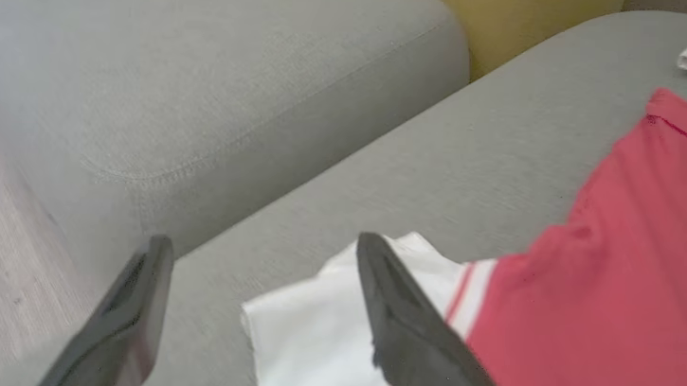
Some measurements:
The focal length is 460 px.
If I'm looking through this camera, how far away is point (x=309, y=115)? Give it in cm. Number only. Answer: 49.6
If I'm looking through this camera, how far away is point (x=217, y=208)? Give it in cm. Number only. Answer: 43.3
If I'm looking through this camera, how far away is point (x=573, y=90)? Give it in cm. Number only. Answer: 43.8
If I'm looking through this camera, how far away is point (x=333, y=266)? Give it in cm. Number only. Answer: 27.5
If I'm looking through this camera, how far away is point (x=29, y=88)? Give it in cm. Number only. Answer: 50.1
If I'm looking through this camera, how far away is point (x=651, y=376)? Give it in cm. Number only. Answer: 22.3
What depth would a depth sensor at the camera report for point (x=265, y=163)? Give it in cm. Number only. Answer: 46.3
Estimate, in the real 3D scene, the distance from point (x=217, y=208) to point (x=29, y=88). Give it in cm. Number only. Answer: 29.8
